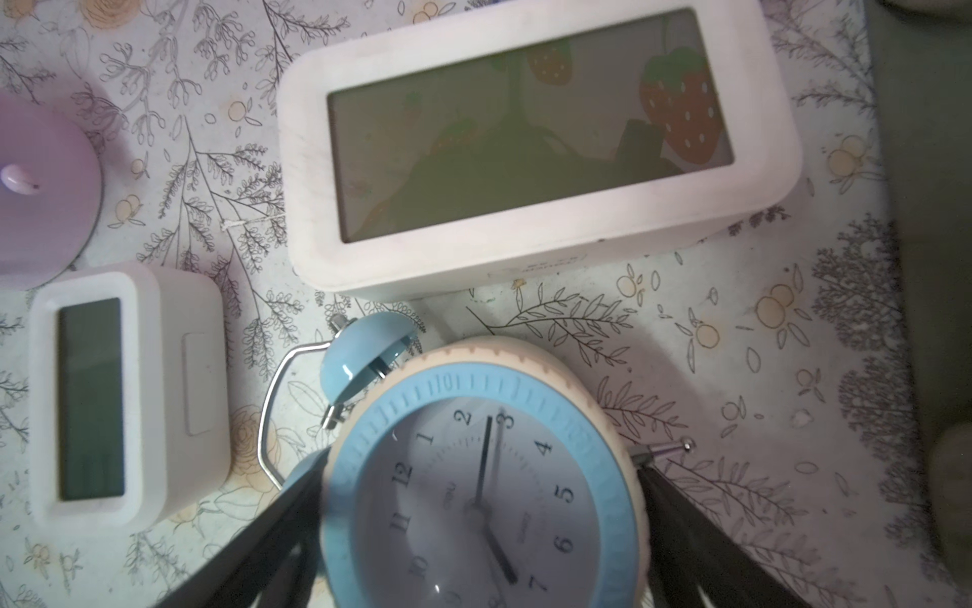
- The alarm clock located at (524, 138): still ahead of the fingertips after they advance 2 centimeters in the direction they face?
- yes
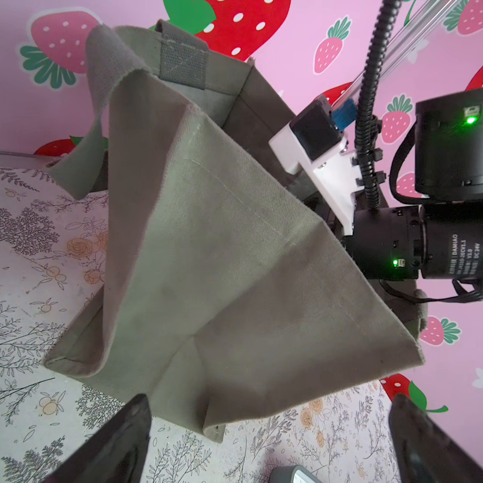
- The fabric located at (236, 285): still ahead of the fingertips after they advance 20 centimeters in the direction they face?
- no
